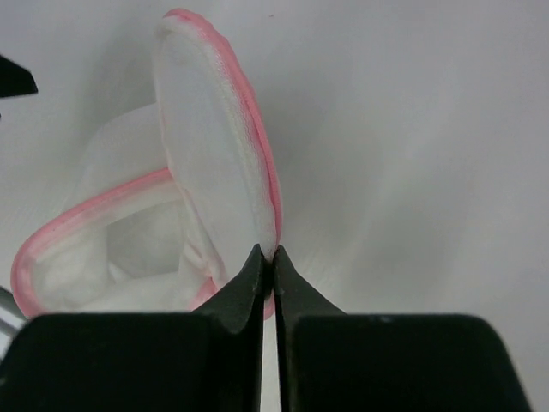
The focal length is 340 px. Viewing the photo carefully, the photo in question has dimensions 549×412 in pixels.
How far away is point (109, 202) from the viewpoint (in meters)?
0.297

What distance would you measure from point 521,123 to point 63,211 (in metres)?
0.426

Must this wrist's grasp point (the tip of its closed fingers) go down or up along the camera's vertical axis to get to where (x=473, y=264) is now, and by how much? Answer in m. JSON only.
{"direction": "down", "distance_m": 0.032}

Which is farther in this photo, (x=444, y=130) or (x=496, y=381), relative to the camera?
(x=444, y=130)

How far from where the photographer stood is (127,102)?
12.04 inches

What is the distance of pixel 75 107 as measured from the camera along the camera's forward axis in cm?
30.6

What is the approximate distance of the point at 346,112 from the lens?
0.304 meters

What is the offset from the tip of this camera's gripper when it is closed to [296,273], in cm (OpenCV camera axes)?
(1.0, 0.1, -3.8)

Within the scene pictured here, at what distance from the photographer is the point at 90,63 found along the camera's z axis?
307 mm

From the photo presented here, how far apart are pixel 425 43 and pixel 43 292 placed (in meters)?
0.412

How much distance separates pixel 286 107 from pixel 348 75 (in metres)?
0.065

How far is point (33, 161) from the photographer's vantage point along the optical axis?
30.5 cm

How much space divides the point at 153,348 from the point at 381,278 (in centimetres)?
29.4

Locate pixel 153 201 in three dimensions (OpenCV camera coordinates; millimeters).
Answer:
(-107, -5, 299)

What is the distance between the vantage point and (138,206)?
0.299 meters

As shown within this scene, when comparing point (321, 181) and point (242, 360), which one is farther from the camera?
point (321, 181)

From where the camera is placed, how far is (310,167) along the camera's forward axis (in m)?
0.303

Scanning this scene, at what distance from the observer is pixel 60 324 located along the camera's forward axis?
3.4cm

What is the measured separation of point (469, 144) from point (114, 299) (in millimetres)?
347

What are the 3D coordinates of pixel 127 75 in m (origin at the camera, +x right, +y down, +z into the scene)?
(-0.134, -0.121, 0.307)

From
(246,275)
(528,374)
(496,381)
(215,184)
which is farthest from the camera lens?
(528,374)

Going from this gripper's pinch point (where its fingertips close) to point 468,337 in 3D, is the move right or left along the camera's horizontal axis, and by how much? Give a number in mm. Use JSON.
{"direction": "right", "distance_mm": 21}

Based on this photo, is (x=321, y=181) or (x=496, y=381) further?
(x=321, y=181)

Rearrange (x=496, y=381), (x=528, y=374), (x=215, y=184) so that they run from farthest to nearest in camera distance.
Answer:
(x=528, y=374) → (x=215, y=184) → (x=496, y=381)

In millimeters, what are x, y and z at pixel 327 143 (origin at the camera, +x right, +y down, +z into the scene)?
(49, -57, 304)

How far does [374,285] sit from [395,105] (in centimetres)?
16.5

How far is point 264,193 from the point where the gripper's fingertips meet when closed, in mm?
27
